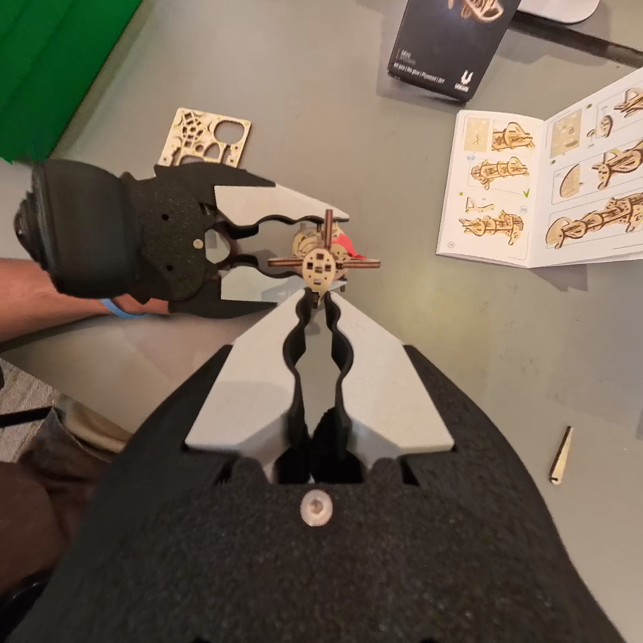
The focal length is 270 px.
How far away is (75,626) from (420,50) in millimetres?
408

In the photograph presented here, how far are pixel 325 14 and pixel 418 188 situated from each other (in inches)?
9.83

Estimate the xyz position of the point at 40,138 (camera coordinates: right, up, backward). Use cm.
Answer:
(-31.6, 20.6, -30.4)

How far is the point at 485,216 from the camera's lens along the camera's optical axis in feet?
0.893

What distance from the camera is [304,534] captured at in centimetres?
4.6

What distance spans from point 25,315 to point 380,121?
399 mm

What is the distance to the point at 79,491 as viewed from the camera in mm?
285

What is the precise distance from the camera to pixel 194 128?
12.27 inches

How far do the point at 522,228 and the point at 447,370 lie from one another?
16.2cm

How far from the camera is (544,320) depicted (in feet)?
0.859

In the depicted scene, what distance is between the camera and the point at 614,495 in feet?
0.780

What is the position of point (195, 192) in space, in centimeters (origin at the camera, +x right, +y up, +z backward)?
(-7.9, 8.1, -16.8)

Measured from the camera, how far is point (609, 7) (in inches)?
11.89

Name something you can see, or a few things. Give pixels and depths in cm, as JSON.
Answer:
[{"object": "black model box", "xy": [444, 44], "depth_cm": 26.0}, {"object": "punched wooden sheet", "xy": [204, 138], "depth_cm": 30.8}, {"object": "green bin", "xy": [51, 68], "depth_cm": 28.7}, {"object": "loose wooden stick", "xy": [563, 455], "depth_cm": 24.1}, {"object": "open instruction booklet", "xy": [539, 184], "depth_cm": 27.6}]

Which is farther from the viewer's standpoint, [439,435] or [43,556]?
[43,556]

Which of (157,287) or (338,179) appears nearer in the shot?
(157,287)

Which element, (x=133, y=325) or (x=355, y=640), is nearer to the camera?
(x=355, y=640)

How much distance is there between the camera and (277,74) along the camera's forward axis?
0.317m
